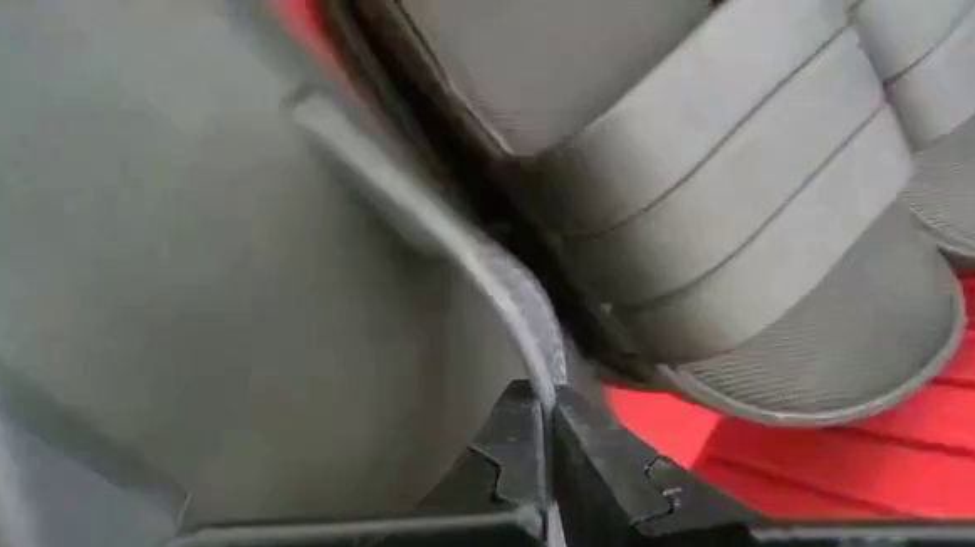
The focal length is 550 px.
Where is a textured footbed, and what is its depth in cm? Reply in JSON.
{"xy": [865, 341], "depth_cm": 17.0}
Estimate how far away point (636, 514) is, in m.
0.06
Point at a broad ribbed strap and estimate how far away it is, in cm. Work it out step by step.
Position in the image: (697, 324)
Opposite edges: (651, 348), (908, 154)
Size in the image = √((908 − 651)² + (348 − 154)²) = 322 px
Real size ≈ 9.1 cm
Distance = focal length × real size / size in the image = 550 × 9.1 / 322 = 15.5 cm
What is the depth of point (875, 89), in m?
0.15
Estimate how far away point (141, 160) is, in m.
0.16
